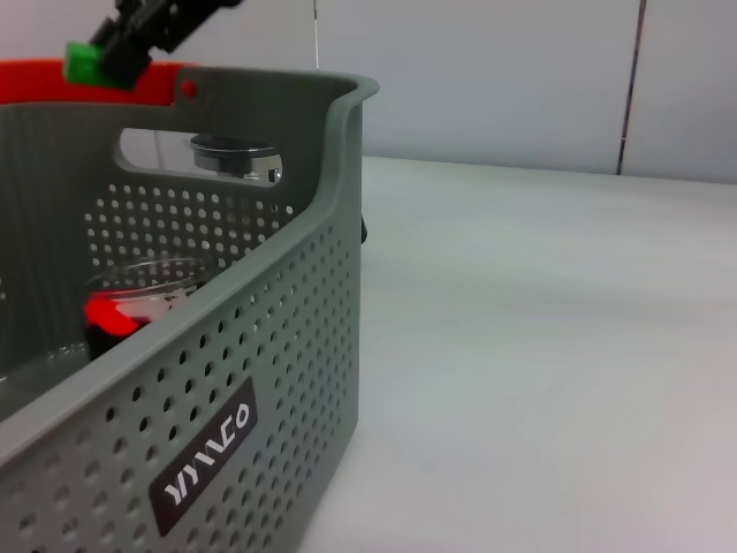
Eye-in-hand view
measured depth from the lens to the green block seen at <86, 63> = 360 mm
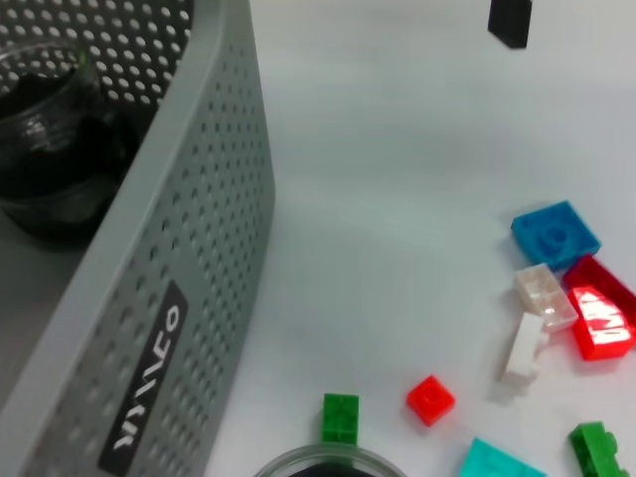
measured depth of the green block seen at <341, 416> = 264 mm
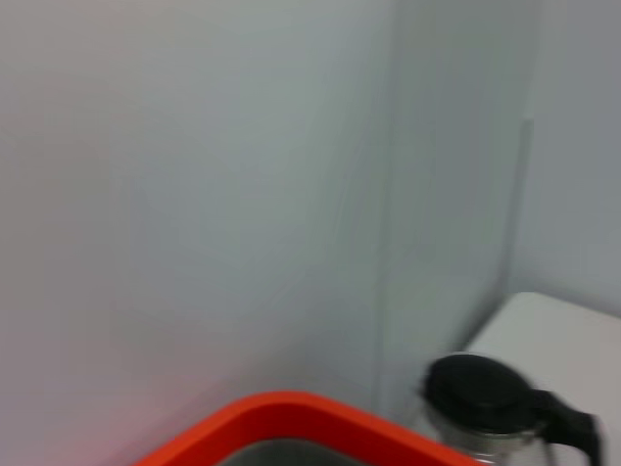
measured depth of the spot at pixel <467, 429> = 406 mm
